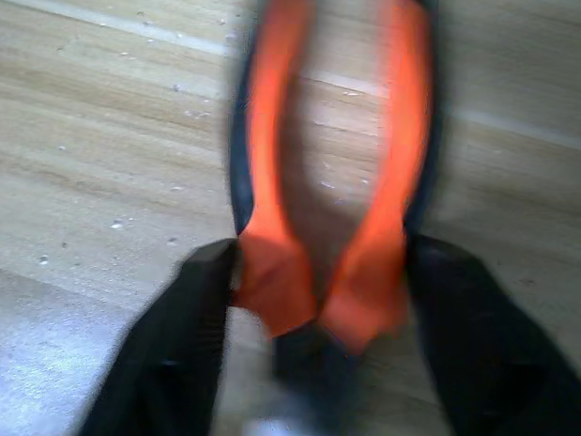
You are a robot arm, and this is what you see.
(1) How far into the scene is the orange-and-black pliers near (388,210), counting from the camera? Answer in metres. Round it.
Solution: 0.09 m or so.
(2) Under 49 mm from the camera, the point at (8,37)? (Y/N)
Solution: N
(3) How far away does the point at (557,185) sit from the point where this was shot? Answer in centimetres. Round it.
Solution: Approximately 11 cm.
